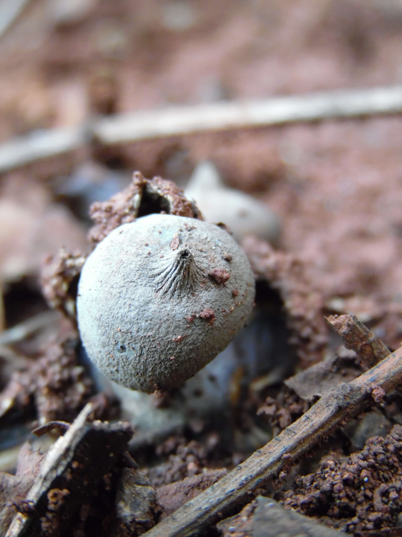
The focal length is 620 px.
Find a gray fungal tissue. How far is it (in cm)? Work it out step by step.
Pixel: (162, 299)
Edges: (95, 362), (230, 237)
Apparent size = √((230 - 95)² + (362 - 237)²) = 184 px
True size ≈ 1.4 cm
Distance from the camera = focal length × true size / apparent size = 620 × 1.4 / 184 = 4.7 cm
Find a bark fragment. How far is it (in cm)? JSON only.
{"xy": [359, 339], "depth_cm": 5.0}
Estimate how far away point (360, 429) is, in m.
0.048
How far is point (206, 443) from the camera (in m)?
0.056
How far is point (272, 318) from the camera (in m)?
0.064
